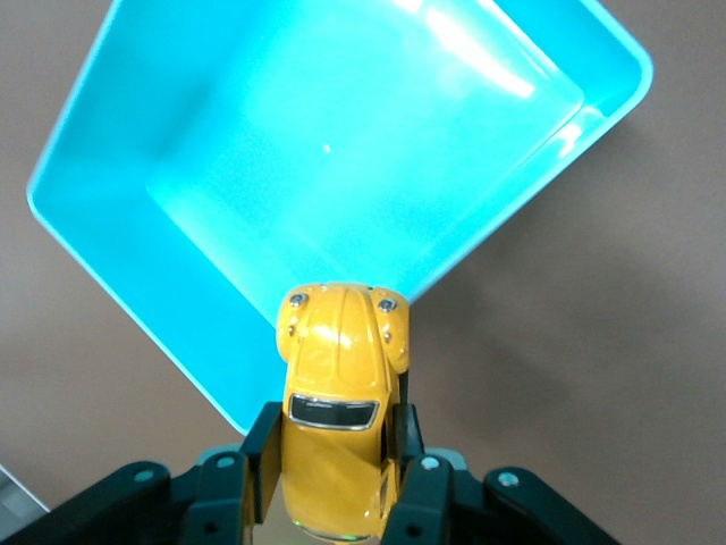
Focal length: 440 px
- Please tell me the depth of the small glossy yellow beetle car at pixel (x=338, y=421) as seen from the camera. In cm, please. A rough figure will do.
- 14 cm
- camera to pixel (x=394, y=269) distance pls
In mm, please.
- 354 mm
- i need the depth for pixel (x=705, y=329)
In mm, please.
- 298 mm
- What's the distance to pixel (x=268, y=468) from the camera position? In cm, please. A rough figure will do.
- 13 cm
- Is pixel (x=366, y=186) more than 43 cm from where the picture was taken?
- No
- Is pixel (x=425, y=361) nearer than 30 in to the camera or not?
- Yes
